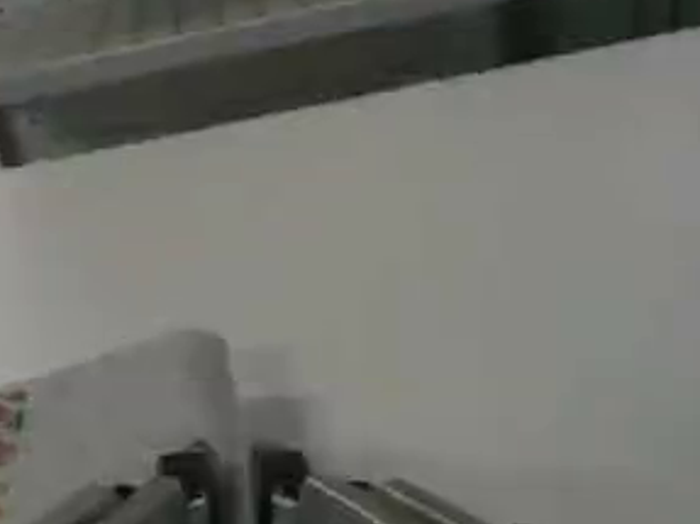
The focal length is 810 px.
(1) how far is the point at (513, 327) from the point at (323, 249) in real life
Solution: about 106 mm
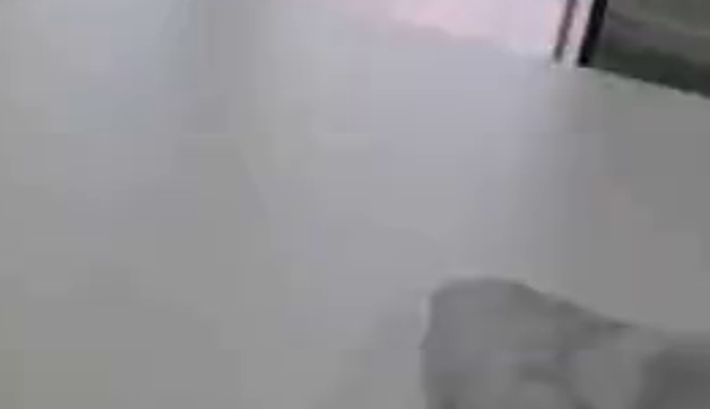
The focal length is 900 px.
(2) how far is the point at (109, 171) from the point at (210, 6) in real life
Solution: about 240 mm
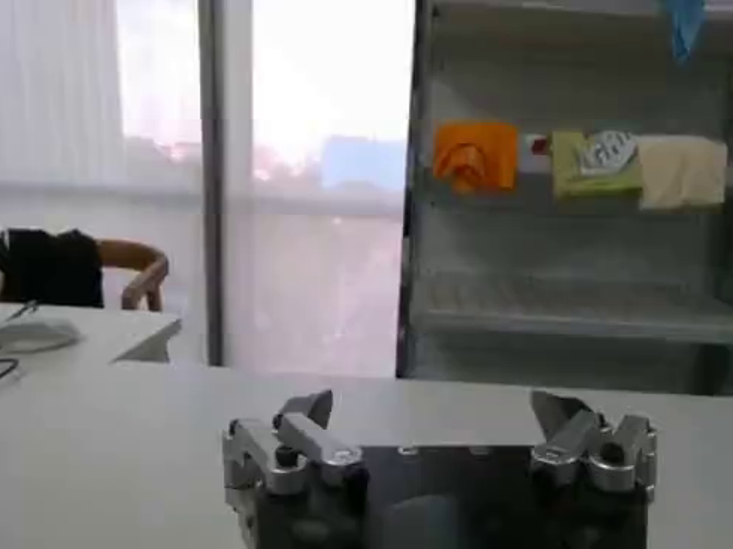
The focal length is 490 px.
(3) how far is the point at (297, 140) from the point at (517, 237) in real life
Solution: about 804 mm
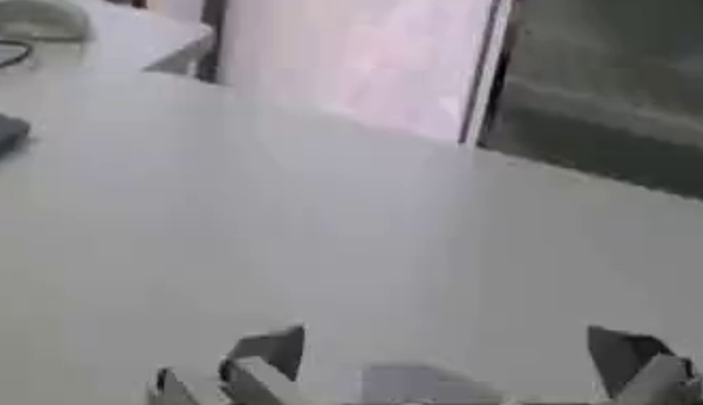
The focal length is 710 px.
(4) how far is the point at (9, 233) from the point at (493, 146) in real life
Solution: about 1253 mm
